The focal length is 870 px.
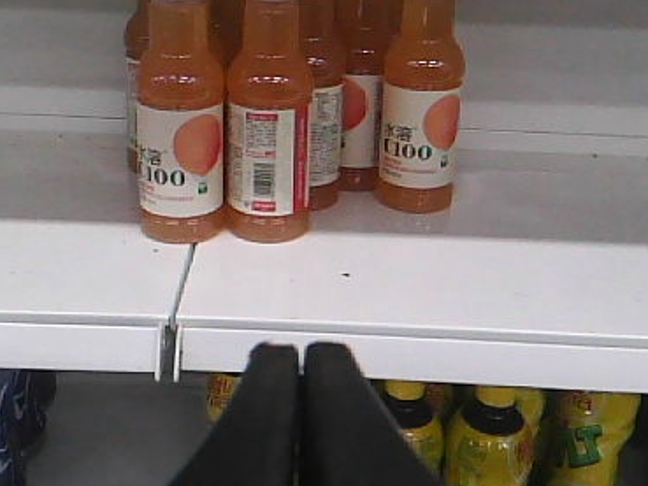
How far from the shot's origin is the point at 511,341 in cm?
55.6

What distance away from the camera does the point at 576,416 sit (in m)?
0.755

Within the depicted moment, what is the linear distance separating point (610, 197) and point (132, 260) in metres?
0.415

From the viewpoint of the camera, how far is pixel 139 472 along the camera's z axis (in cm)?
86.1

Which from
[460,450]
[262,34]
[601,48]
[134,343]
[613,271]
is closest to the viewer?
[134,343]

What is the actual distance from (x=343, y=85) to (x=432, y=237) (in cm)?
13.9

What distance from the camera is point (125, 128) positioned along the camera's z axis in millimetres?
843

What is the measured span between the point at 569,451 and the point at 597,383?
0.233 metres

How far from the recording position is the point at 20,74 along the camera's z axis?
0.824 metres

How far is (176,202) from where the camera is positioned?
2.072 feet

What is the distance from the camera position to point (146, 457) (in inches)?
34.71

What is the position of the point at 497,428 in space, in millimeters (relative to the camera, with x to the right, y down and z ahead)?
(131, 140, 673)

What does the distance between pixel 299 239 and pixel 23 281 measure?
201 mm

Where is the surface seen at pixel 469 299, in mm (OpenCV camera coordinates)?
(98, 38, 595)

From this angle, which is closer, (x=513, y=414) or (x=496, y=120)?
(x=513, y=414)

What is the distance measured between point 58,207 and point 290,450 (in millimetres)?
640

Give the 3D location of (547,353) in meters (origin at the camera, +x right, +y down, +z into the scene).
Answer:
(0.139, 0.069, 0.554)

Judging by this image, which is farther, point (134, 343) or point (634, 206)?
point (634, 206)

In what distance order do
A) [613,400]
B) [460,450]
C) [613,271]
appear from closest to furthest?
[613,271]
[460,450]
[613,400]

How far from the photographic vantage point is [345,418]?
96mm

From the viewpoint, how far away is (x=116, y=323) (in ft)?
1.805

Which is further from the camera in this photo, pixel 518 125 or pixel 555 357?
pixel 518 125

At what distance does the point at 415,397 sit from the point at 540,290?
134 millimetres
